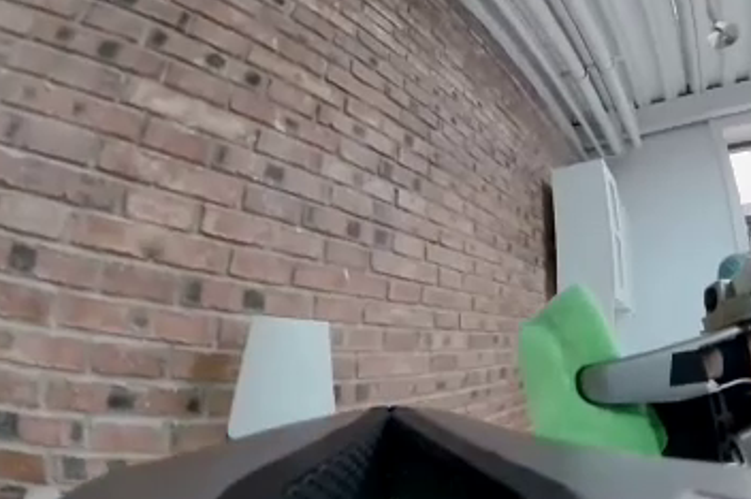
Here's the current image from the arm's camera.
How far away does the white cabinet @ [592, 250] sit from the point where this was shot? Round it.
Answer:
Estimated at 1.35 meters.
